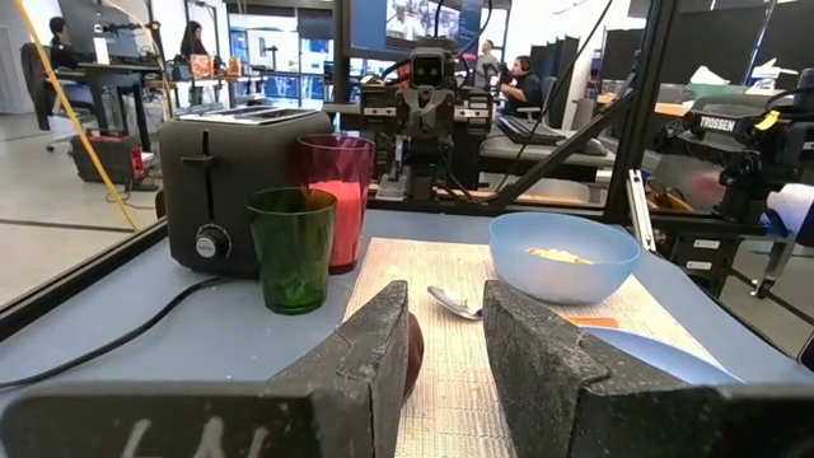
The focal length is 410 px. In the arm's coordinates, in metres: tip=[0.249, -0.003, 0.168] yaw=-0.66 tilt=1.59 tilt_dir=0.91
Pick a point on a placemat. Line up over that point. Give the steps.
Placemat: at (453, 424)
Spot straight below the gripper: below the image
Offset right in the image ≈ 0.029 m
Offset up in the image ≈ 0.139 m
Image right, in the arm's axes = (cos(yaw), sin(yaw)) = (cos(-0.66), sin(-0.66)) = (0.790, -0.613)
Image up, in the arm's axes = (-sin(yaw), cos(yaw)) = (0.613, 0.790)
Move = offset right × image right + offset up × image up = 0.029 × (0.790, -0.613) + 0.139 × (0.613, 0.790) = (0.108, 0.092) m
Goal = tip + move = (0.249, -0.003) + (0.108, 0.092) = (0.357, 0.089) m
Distance to move = √(0.108² + 0.092²) = 0.142 m
Already lined up (within 0.02 m)? 0.142 ≥ 0.02, so no
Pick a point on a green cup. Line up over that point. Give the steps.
Green cup: at (286, 258)
Spot straight below the gripper: below the image
Offset right in the image ≈ -0.122 m
Offset up in the image ≈ 0.260 m
Image right, in the arm's axes = (cos(yaw), sin(yaw)) = (cos(-0.66), sin(-0.66)) = (0.790, -0.613)
Image up, in the arm's axes = (-sin(yaw), cos(yaw)) = (0.613, 0.790)
Move = offset right × image right + offset up × image up = -0.122 × (0.790, -0.613) + 0.260 × (0.613, 0.790) = (0.063, 0.280) m
Goal = tip + move = (0.249, -0.003) + (0.063, 0.280) = (0.312, 0.277) m
Distance to move = √(0.063² + 0.280²) = 0.287 m
Already lined up (within 0.02 m)? 0.287 ≥ 0.02, so no
